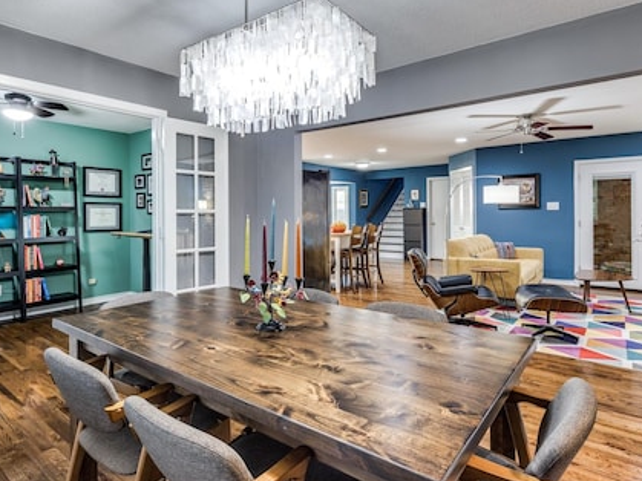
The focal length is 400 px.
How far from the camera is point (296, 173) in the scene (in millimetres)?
3885

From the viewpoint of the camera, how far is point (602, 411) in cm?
265

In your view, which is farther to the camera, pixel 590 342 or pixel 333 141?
pixel 333 141

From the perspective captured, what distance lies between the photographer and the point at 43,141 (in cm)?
483

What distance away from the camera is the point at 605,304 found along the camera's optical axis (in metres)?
5.42

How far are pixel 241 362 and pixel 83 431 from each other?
772mm

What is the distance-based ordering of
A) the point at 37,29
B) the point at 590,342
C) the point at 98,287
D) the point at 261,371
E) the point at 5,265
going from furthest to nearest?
the point at 98,287, the point at 5,265, the point at 590,342, the point at 37,29, the point at 261,371

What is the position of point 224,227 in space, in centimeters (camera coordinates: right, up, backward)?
(-93, 14, -384)

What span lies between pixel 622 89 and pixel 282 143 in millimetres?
3419

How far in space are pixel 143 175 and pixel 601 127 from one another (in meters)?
6.57

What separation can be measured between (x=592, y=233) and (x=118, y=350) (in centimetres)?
724

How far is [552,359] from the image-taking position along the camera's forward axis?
3494mm

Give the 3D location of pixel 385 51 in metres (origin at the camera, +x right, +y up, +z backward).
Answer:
(0.47, 1.39, -2.85)

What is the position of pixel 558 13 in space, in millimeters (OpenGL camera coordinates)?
(1428, 1374, -2329)

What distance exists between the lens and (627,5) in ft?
7.39

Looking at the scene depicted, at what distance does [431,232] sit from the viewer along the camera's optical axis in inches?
393

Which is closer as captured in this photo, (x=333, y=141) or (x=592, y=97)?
(x=592, y=97)

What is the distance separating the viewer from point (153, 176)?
11.0 feet

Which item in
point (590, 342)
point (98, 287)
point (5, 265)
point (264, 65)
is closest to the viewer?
point (264, 65)

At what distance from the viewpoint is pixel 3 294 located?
4675 millimetres

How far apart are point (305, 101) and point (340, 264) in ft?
16.1

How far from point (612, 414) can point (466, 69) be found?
2.45 metres
